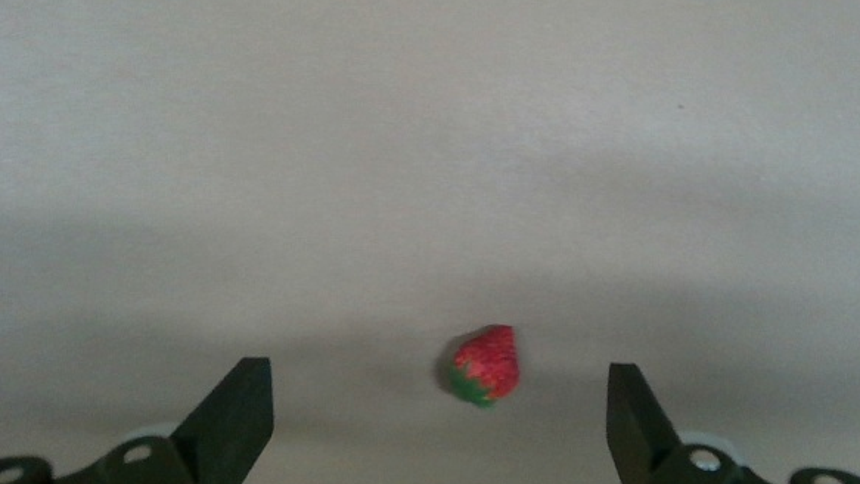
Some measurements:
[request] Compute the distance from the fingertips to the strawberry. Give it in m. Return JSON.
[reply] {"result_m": 0.089}
